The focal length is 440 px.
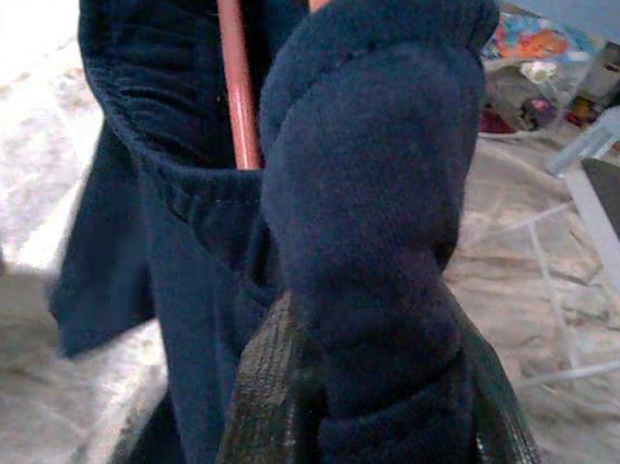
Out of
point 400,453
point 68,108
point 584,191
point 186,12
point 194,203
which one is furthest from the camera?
point 68,108

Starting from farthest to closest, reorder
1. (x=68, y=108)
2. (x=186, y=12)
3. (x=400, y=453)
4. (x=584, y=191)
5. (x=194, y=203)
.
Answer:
(x=68, y=108) → (x=584, y=191) → (x=186, y=12) → (x=194, y=203) → (x=400, y=453)

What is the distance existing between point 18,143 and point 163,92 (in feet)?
3.487

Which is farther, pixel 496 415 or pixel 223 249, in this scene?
pixel 223 249

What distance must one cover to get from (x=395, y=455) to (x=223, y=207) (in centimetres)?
6.9

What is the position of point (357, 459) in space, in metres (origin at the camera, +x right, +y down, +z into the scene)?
(0.006, 0.029, 0.055)

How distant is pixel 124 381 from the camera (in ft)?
2.565

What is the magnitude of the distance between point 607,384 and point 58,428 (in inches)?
46.65

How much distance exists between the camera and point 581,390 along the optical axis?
1.031 m

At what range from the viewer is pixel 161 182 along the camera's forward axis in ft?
0.370

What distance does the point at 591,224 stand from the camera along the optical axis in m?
0.808

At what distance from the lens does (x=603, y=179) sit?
33.86 inches

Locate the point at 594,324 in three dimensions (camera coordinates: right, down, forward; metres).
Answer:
(0.756, 0.247, 1.160)

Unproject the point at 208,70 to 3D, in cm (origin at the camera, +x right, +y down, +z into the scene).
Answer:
(-3.6, -5.7, 15.7)

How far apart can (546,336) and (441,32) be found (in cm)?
120.7

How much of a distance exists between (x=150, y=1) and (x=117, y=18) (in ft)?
0.041

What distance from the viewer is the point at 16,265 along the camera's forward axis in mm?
856

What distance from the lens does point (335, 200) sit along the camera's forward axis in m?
0.054

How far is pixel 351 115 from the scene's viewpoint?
0.180 ft

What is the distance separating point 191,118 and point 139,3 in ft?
0.141

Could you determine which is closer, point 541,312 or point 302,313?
point 302,313

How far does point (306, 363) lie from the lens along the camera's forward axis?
6.2 cm

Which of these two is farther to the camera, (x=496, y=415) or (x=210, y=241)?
(x=210, y=241)
